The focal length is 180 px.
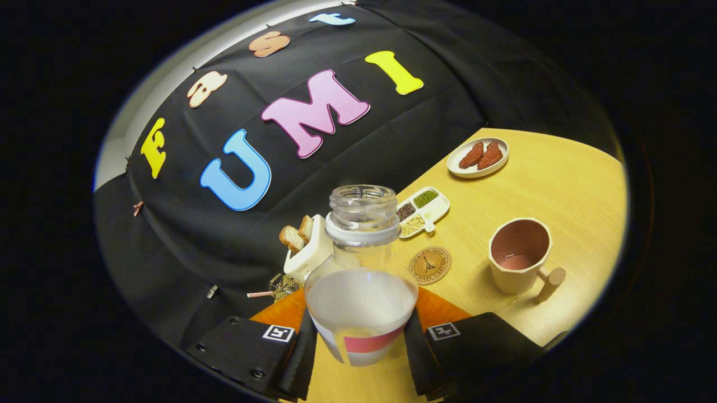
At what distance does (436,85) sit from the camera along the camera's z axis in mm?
620

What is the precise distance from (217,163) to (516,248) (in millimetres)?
933

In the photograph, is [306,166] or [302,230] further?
[306,166]

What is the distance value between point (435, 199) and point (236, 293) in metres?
1.08

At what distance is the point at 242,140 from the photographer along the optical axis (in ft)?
1.81

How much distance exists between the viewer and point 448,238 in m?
0.36

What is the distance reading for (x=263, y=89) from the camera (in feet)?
1.62

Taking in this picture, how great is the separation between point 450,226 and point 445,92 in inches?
30.07

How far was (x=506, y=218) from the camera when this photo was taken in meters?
0.28

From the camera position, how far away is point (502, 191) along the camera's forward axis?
335mm

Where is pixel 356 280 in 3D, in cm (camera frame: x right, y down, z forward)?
(-0.3, 4.1, 8.5)

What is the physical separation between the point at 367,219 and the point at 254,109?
2.486 ft

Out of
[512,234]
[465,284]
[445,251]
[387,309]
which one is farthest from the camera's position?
[445,251]

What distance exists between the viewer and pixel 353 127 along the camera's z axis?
2.055ft

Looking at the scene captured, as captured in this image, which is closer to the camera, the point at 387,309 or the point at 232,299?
the point at 387,309

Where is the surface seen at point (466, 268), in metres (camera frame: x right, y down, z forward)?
(0.182, 0.120, 0.269)

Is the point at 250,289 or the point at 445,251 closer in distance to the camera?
the point at 445,251

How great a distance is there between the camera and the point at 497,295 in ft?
0.59

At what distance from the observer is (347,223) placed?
7.8cm

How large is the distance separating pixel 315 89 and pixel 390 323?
779 mm

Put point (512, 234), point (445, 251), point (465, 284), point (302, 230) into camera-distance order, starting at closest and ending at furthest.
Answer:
point (512, 234) < point (465, 284) < point (445, 251) < point (302, 230)

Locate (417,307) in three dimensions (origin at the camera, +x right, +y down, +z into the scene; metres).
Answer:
(0.034, 0.070, 0.095)

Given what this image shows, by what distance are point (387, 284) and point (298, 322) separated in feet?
0.19
